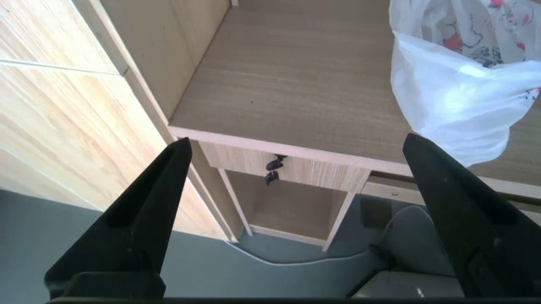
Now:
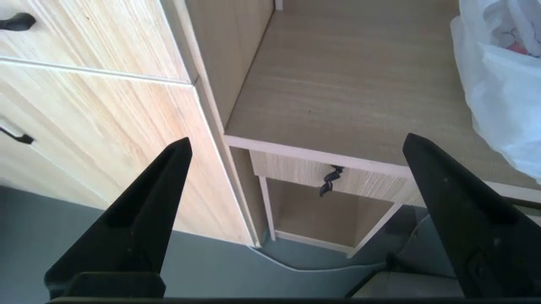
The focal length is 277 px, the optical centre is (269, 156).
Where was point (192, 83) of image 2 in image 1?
[120, 74]
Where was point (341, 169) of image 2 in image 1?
[283, 157]
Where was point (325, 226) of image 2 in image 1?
[298, 220]
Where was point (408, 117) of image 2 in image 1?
[346, 106]
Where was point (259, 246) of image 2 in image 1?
[235, 240]
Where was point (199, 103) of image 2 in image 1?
[133, 94]
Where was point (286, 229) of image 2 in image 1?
[261, 223]
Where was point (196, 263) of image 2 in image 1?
[174, 259]
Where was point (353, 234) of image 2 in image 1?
[326, 227]
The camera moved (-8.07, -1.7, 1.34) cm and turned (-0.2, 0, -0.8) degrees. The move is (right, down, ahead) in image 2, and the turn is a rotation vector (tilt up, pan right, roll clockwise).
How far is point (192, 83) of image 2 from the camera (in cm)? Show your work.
Same point in image 1: (120, 74)
Lens distortion: small
Corrected for the turn = (120, 74) rotated by (0.2, 0, 0.8) degrees = (121, 71)
Shift in x = 121 - 192 = -71 px
Pixels from centre = 121 - 269 = -148 px
Depth = (focal length × move right - pixels from centre × move ahead) / shift = (277 × (-8.07) - (-148) × 1.34) / (-71) = (-2235.39 - (-198.32)) / (-71) = -2037.07 / (-71) = 28.7 cm
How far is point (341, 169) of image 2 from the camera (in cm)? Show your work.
Same point in image 1: (283, 157)
Lens distortion: small
Corrected for the turn = (283, 157) rotated by (0.2, 0, 0.8) degrees = (283, 156)
Shift in x = 283 - 341 = -58 px
Pixels from centre = 283 - 269 = 14 px
Depth = (focal length × move right - pixels from centre × move ahead) / shift = (277 × (-8.07) - 14 × 1.34) / (-58) = (-2235.39 - 18.76) / (-58) = -2254.15 / (-58) = 38.9 cm
